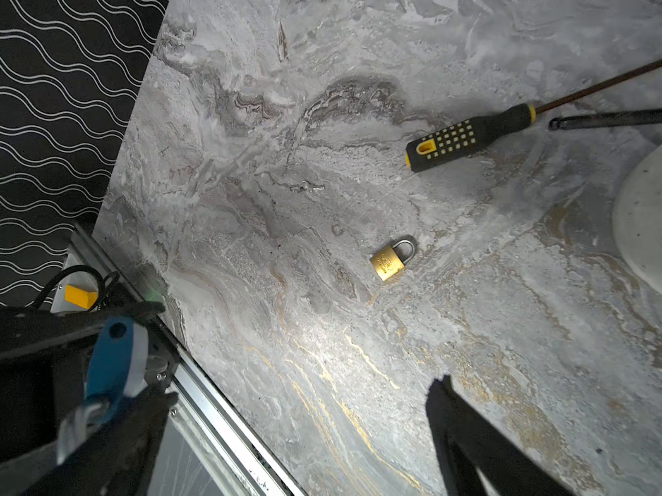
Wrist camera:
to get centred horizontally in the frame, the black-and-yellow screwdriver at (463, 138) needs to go left.
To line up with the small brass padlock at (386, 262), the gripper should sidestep right.
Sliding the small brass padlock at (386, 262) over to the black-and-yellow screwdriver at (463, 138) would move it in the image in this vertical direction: up.
